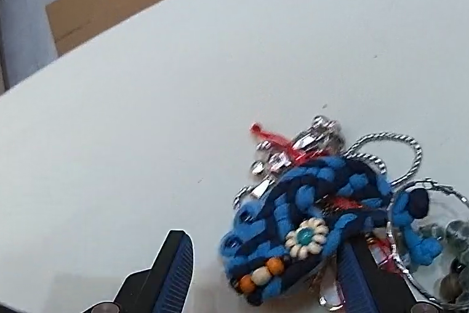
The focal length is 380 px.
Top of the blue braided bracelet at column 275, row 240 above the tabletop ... 2.8 cm.
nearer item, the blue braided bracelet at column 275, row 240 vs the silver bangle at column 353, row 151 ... The blue braided bracelet.
